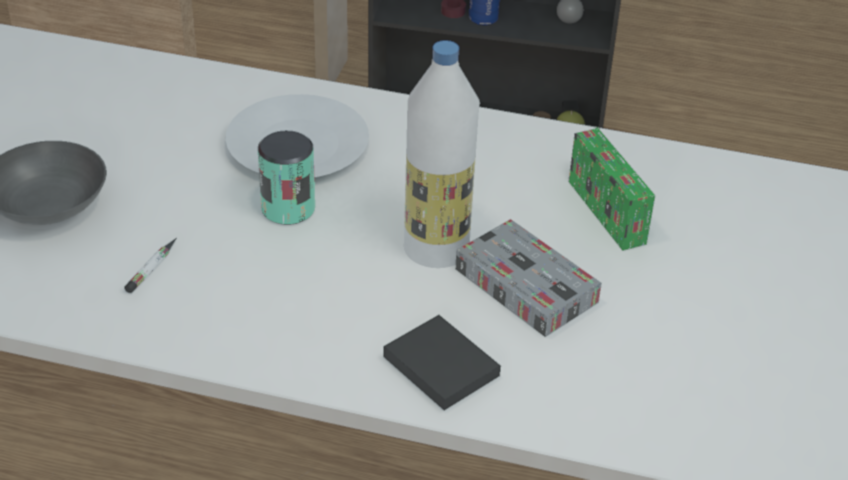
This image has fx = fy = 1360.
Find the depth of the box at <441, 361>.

5.3 ft

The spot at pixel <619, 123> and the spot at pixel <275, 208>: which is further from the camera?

the spot at pixel <619, 123>

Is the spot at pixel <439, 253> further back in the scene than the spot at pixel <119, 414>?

no

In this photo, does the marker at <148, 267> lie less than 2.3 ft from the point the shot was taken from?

no

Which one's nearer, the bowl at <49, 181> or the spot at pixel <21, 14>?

the bowl at <49, 181>

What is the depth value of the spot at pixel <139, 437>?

7.9 ft

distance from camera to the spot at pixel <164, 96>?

6.7 ft

